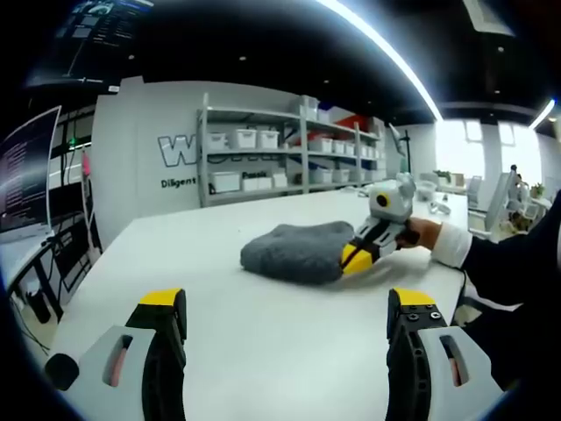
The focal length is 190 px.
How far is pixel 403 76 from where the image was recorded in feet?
7.488

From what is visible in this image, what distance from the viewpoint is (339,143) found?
3.259m

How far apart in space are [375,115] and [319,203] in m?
4.985

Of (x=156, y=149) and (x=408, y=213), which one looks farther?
(x=156, y=149)

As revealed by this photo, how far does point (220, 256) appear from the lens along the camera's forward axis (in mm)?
408

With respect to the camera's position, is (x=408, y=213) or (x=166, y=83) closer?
(x=408, y=213)

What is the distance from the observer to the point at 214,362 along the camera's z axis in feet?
0.446

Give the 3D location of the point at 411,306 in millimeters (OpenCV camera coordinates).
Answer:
(71, 54, 75)

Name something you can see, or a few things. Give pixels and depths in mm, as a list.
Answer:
- folded grey towel [294,253]: 309 mm

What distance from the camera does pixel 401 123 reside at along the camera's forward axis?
15.623 feet

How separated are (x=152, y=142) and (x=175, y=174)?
620mm

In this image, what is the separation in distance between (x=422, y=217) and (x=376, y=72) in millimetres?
3224

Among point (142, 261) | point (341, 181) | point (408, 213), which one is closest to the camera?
point (408, 213)

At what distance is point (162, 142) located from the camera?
2133mm

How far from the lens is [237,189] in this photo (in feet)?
8.298

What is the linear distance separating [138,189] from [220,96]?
1.920 metres

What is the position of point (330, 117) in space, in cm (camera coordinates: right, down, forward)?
(111.6, -218.3, 391.6)

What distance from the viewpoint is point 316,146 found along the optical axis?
3.117 metres
